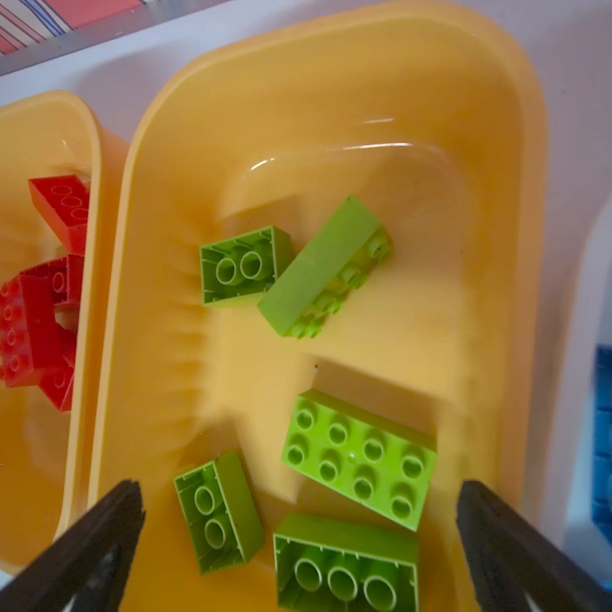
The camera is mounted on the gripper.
[request] From the camera's perspective, is 'to the right of the red lego at <61, 196>' a wrong description of where the small lime green brick at <221, 515> is?
[reply] No
[request] Which way should the wrist shift in the image, left or right, to go from hovering above the small lime green brick at <221, 515> to hovering above the red lego at <61, 196>?
[reply] Left
